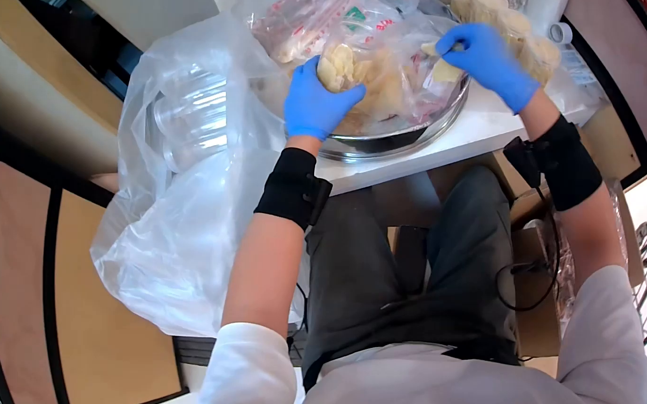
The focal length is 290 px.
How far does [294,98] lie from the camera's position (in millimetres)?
403

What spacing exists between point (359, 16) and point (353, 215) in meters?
0.439

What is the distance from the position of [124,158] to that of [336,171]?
38.0 centimetres

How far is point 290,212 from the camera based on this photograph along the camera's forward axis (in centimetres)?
35.1

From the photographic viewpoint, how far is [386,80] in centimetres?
47.8

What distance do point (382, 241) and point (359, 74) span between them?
318 mm

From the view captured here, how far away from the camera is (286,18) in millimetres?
533

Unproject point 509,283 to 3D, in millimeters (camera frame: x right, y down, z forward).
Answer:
(347, 161, 446)

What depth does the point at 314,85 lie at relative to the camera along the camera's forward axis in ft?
1.288

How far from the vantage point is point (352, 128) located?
52.7cm

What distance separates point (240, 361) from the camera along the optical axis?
0.769 ft

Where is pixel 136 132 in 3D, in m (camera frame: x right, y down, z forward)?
(-0.317, -0.112, 0.408)

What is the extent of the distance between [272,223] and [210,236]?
0.078m

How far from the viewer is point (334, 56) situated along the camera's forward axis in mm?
378

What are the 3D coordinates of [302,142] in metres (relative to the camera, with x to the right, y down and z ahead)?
(-0.027, -0.078, 0.374)

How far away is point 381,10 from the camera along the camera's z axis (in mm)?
560

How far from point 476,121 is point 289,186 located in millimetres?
371

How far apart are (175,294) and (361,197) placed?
0.372 meters
